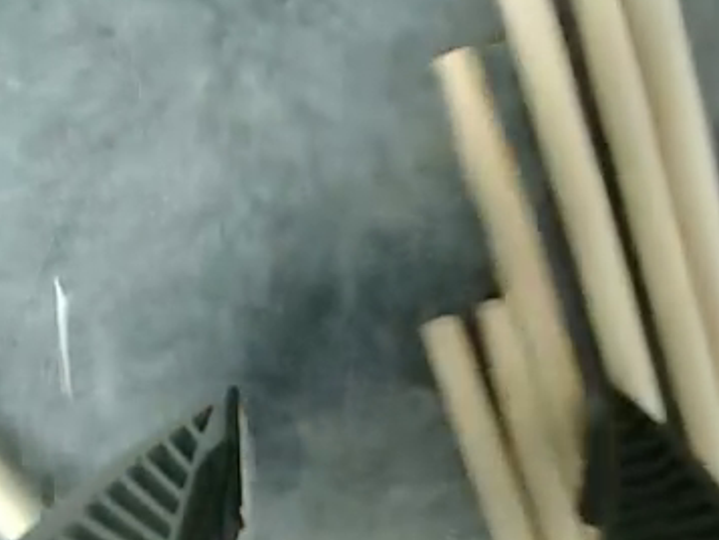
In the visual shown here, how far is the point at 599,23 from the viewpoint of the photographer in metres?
0.11

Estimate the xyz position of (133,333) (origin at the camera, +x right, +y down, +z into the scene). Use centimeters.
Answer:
(-2.9, 0.8, 11.7)

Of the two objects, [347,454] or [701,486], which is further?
[347,454]

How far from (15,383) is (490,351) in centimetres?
6.3

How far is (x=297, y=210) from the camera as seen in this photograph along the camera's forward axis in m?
0.12

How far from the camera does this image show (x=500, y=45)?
11.3 centimetres

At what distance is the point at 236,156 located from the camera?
112mm

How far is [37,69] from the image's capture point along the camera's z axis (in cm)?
10.6

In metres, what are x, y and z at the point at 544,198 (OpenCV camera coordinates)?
(0.024, -0.009, 0.120)

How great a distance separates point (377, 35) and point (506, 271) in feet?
0.12

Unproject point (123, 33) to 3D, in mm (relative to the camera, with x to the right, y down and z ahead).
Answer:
(-28, -28, 106)

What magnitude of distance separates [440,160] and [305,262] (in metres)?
0.02

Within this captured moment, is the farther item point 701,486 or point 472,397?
point 472,397

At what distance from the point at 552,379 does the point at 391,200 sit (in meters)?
0.03

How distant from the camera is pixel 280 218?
115 millimetres

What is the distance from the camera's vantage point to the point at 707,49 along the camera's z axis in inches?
4.57

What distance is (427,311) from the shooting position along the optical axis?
122mm

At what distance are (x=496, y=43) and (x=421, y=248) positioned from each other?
2.7 centimetres

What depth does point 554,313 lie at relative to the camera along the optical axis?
0.12 metres

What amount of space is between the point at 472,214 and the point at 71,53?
0.05 metres
